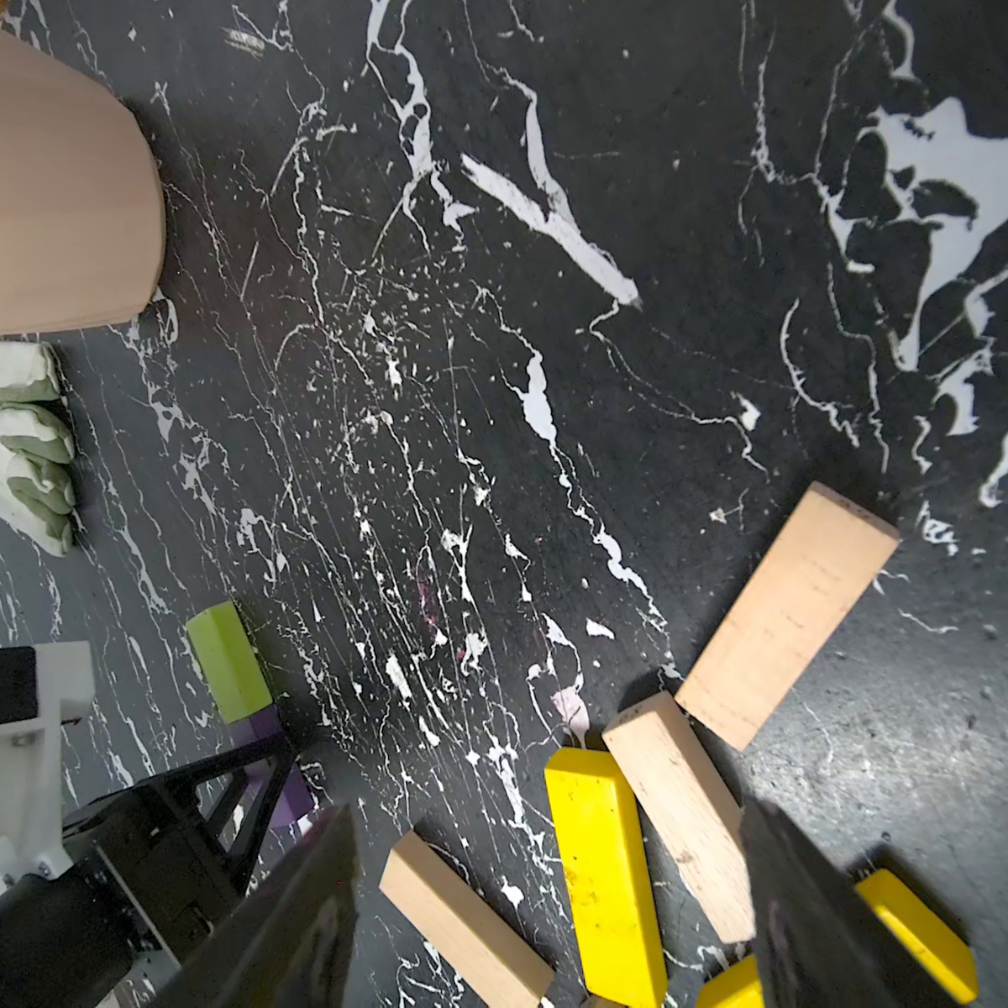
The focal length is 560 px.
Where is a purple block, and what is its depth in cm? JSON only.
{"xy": [296, 803], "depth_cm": 30.9}
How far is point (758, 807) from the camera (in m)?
0.091
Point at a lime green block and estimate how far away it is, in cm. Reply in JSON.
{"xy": [217, 635], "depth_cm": 30.9}
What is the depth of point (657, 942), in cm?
21.2
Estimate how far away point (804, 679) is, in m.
0.172
